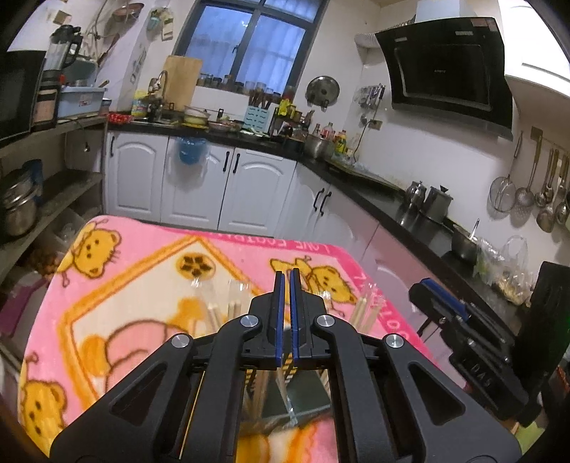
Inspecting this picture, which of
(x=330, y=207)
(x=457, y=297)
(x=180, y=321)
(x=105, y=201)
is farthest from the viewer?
(x=105, y=201)

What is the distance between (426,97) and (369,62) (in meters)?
1.02

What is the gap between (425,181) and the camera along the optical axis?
3.515 feet

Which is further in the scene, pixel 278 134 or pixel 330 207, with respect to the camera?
pixel 278 134

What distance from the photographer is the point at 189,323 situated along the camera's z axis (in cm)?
31.6

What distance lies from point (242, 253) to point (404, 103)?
4.465 ft

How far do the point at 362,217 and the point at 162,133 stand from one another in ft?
3.77

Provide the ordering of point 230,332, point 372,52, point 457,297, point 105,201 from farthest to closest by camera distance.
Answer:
point 372,52 → point 105,201 → point 457,297 → point 230,332

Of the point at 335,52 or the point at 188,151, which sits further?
the point at 335,52

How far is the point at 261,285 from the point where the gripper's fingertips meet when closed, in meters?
0.35

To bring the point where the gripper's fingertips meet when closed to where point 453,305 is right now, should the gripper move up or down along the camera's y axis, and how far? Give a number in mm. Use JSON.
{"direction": "down", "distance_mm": 27}

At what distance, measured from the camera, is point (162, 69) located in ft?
3.99

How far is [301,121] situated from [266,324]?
187.4 cm

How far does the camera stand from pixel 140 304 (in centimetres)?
30.5

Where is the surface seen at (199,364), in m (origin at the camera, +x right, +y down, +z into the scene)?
(-0.030, 0.048, 0.061)

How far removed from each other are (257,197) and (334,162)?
562 millimetres

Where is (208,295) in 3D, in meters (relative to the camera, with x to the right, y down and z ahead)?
(-0.145, 0.131, 0.387)

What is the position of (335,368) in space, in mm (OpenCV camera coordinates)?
(17, 49, 63)

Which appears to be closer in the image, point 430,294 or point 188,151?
point 430,294

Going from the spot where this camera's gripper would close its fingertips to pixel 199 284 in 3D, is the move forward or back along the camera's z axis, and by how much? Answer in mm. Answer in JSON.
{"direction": "forward", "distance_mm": 272}

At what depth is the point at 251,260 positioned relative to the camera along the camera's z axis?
20.90 inches

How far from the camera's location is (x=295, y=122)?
1.69 m

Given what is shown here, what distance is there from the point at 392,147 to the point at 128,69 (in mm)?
1991

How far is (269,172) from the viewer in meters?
1.37

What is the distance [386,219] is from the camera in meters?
0.66

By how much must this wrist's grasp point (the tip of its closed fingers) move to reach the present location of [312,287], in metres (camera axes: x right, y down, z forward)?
(0.067, 0.111, 0.376)

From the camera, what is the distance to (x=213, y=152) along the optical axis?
1204mm
